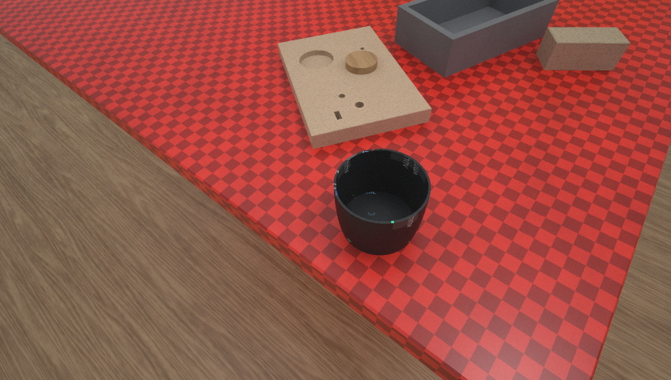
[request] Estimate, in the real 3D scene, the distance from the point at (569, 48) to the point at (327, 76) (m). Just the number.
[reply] 0.278
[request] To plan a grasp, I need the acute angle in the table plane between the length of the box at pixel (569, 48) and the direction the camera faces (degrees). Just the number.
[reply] 82
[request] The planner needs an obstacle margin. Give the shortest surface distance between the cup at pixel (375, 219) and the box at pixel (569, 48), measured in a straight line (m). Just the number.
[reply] 0.267
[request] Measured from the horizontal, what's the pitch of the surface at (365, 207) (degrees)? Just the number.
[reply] 0
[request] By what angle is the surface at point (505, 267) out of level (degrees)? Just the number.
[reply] 0
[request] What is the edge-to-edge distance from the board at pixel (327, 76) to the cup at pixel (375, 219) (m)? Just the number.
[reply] 0.068
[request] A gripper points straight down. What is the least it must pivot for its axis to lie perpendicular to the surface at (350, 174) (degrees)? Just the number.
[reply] 88
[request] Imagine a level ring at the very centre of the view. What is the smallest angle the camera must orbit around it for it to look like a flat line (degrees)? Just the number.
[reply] 51
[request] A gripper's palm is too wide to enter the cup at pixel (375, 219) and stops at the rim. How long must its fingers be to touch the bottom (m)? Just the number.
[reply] 0.049
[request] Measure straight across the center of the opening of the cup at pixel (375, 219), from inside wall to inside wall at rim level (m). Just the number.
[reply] 0.067
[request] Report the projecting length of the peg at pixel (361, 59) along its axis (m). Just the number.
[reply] 0.008
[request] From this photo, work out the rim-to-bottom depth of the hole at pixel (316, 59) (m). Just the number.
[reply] 0.007
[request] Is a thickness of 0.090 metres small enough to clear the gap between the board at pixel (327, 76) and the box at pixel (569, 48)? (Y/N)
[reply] Y
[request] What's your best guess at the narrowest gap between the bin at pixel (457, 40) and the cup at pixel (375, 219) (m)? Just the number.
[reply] 0.190
